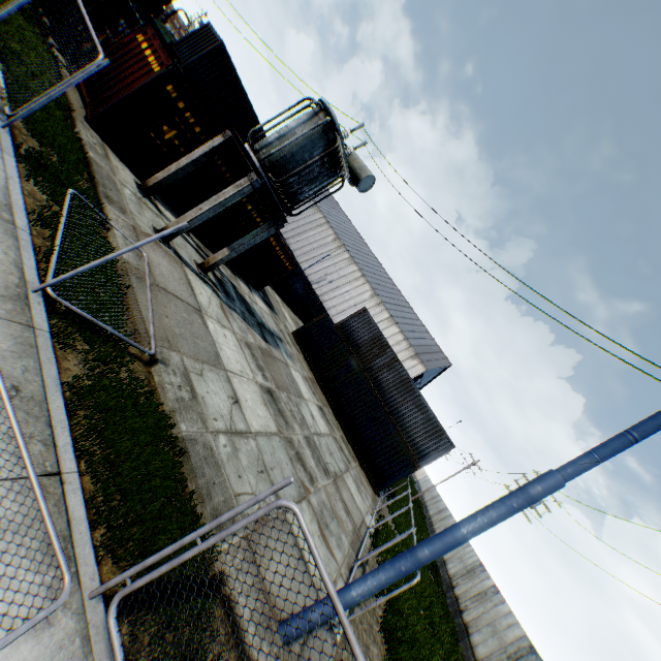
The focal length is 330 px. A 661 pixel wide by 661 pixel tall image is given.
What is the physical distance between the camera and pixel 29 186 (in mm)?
5941

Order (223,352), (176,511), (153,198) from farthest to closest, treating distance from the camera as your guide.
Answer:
(153,198)
(223,352)
(176,511)

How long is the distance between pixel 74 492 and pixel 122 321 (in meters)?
3.22

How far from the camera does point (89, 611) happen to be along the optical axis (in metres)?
3.05

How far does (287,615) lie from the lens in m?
5.76

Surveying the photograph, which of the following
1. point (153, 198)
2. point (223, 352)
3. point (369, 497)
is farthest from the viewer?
point (369, 497)

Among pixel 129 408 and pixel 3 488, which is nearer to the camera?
pixel 3 488

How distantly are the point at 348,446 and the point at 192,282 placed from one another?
48.0 ft

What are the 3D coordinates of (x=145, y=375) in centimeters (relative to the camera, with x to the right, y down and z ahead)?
(-339, 82, 604)

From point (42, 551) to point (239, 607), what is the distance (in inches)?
120

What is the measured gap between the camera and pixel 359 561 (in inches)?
389

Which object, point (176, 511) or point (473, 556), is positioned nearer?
point (176, 511)

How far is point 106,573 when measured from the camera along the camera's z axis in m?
3.57

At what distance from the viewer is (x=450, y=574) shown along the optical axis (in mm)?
26922

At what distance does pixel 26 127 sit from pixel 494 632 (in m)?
27.9

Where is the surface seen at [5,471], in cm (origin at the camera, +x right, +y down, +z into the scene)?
(-299, 130, 305)

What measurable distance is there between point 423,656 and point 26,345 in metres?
14.3

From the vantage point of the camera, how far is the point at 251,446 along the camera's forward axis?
8.05 metres

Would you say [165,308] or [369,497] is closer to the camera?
[165,308]

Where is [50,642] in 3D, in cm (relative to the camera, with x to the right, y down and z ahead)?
(-228, 253, 268)

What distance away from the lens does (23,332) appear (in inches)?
157

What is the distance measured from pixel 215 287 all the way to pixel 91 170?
5.17 metres

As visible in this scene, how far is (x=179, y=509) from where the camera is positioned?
469 centimetres
